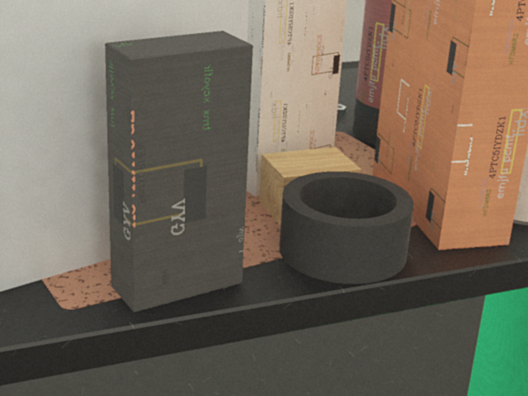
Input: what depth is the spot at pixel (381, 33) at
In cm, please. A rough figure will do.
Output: 88 cm
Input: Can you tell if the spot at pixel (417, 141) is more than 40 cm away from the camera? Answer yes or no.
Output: Yes
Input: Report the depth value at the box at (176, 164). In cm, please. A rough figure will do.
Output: 58 cm
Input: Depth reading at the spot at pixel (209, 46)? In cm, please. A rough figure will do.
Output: 57 cm
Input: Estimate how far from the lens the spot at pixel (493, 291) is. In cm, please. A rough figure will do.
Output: 71 cm
